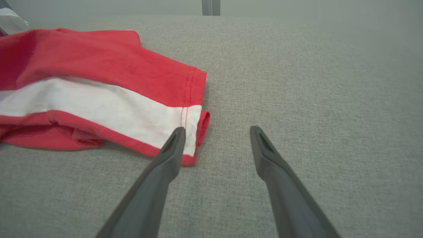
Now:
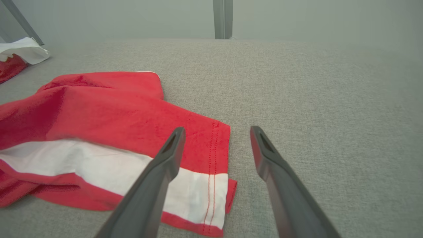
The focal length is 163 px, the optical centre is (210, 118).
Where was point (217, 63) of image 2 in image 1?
[199, 30]
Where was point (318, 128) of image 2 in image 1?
[293, 79]
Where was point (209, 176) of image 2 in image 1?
[182, 108]
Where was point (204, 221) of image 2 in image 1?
hidden
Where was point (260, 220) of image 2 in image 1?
[233, 152]
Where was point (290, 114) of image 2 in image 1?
[267, 69]
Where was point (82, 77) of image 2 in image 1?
[59, 31]
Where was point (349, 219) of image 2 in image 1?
[320, 151]
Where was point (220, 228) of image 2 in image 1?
[192, 155]
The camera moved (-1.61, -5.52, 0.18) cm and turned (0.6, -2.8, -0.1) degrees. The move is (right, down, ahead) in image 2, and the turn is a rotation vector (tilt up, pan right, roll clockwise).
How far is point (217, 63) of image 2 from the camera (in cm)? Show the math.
In image 1: (199, 30)
Lens distortion: small
With the camera's turn undone = (199, 30) rotated by (-0.6, 2.8, 0.1) degrees = (207, 32)
Disparity in y = 32 - 63 = -31 px
Pixels from centre = 32 - 118 = -86 px
Depth = (focal length * move down - pixels from centre * move ahead) / disparity = (163 * (-5.52) - (-86) * 0.18) / (-31) = (-899.76 - (-15.48)) / (-31) = -884.28 / (-31) = 28.5 cm
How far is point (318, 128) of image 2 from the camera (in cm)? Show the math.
In image 1: (293, 79)
Lens distortion: small
With the camera's turn undone = (293, 79) rotated by (-0.6, 2.8, 0.1) degrees = (303, 80)
Disparity in y = 80 - 128 = -48 px
Pixels from centre = 80 - 118 = -38 px
Depth = (focal length * move down - pixels from centre * move ahead) / disparity = (163 * (-5.52) - (-38) * 0.18) / (-48) = (-899.76 - (-6.84)) / (-48) = -892.92 / (-48) = 18.6 cm
